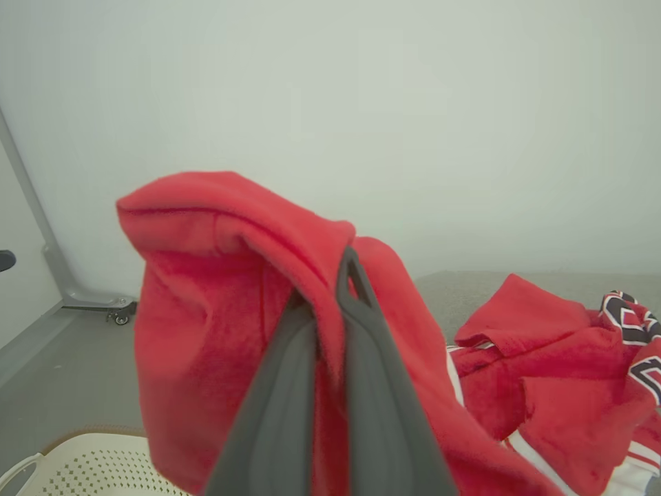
From the camera, how far is point (29,200) (cm)? Tell me briefly.
Answer: Approximately 90.0 cm.
If I'm looking through this camera, how far away is point (403,79) (cm)? Tell me briefly.
Answer: The camera is 66.2 cm from point (403,79).
Work out whether point (218,47) or point (15,216) is the more distant one. Tell me briefly.
Answer: Point (15,216), by depth.
Estimate depth: point (281,171). Answer in cm. Tell me briefly.
Answer: About 78.0 cm.
Give me the depth of point (339,200). Answer in cm. Tell me briefly.
Answer: The camera is 78.9 cm from point (339,200).
How far back from the lens is point (473,265) (cm)? Tell me briefly.
Answer: About 80.1 cm.
